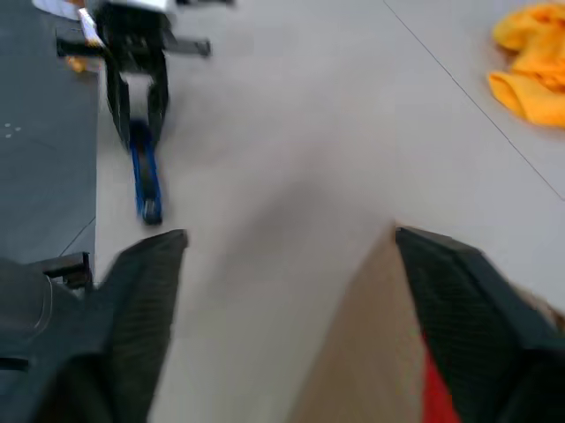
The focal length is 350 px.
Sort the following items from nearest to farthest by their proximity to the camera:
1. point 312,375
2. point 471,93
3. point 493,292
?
point 493,292 → point 312,375 → point 471,93

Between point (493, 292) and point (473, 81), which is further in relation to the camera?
point (473, 81)

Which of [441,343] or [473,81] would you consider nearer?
[441,343]

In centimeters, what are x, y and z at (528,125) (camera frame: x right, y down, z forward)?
(27.3, -9.2, 37.8)

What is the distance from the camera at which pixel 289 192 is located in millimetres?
270

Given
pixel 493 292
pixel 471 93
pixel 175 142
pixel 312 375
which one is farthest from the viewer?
pixel 471 93

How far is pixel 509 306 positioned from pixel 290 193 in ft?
0.703

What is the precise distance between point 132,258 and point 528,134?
427mm

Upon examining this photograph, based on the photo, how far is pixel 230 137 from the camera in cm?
29.7

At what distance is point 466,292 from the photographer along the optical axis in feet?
0.219

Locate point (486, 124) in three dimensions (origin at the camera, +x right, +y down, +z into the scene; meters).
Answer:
(0.221, -0.091, 0.367)

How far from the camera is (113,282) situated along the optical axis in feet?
0.217

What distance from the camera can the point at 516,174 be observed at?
0.327 meters

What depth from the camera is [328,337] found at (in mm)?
205

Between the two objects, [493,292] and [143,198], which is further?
[143,198]

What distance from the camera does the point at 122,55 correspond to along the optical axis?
0.246m

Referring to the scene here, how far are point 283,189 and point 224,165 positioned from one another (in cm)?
5.1

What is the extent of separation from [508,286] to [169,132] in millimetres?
273

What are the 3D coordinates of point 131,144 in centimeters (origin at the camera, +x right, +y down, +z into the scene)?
(-10.6, -4.8, 25.4)

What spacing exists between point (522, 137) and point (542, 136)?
0.026m

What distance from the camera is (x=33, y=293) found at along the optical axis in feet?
1.281

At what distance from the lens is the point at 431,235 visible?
8.9 centimetres

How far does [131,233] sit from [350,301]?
14.9 centimetres
